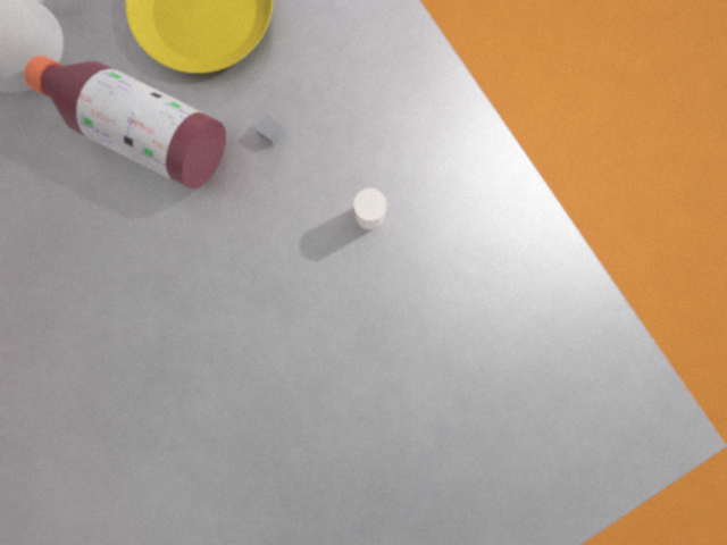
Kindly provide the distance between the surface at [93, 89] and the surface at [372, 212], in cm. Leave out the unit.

24

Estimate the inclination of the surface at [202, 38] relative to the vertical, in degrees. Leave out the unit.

90

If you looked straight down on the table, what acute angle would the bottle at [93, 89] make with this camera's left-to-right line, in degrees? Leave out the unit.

27

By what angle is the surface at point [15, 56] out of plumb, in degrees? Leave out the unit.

0

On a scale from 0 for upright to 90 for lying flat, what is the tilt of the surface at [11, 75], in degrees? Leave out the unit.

0

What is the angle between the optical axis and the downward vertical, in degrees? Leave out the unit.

3

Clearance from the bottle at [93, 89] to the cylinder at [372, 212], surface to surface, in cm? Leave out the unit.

13

